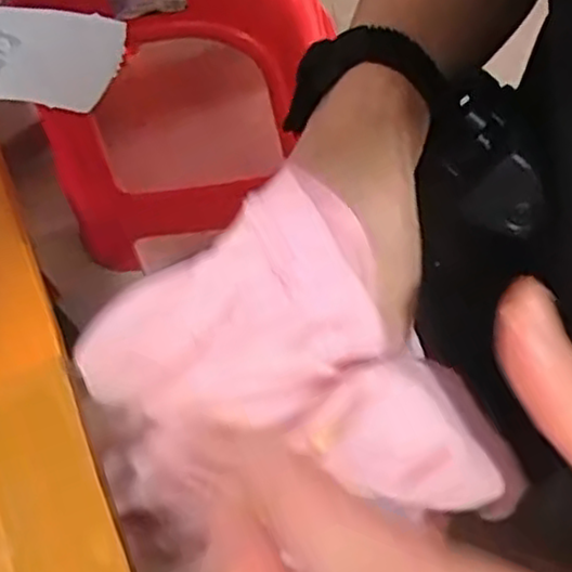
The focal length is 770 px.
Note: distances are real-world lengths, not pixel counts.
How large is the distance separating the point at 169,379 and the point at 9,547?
0.06 m

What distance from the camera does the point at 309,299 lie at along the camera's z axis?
215mm

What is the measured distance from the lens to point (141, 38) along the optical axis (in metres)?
0.71

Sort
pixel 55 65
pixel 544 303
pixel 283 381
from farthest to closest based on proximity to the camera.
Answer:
pixel 55 65 > pixel 283 381 > pixel 544 303

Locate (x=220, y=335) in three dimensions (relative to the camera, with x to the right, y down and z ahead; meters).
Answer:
(-0.018, 0.013, 0.211)

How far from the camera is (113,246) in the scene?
1012 millimetres

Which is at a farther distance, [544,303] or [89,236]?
[89,236]

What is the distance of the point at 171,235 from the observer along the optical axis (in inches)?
39.07

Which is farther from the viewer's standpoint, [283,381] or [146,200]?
[146,200]

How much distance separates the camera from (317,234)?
0.717 feet

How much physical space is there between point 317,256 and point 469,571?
9.4 centimetres

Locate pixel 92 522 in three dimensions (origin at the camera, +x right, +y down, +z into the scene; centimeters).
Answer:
(-5.3, 6.4, 22.5)

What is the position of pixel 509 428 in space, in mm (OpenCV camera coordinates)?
(86, 54, 307)

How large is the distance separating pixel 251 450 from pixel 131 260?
834 millimetres

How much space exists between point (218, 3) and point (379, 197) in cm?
52.8

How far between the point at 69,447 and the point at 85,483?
0.01 metres

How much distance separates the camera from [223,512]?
17.1 centimetres

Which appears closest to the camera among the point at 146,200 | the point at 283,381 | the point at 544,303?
the point at 544,303

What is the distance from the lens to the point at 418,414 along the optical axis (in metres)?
0.19

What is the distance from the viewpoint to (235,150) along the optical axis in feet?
4.01

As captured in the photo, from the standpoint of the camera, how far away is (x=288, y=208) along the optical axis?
21.6 centimetres

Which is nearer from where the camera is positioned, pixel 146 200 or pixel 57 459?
pixel 57 459

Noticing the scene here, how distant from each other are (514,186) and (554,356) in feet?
0.34
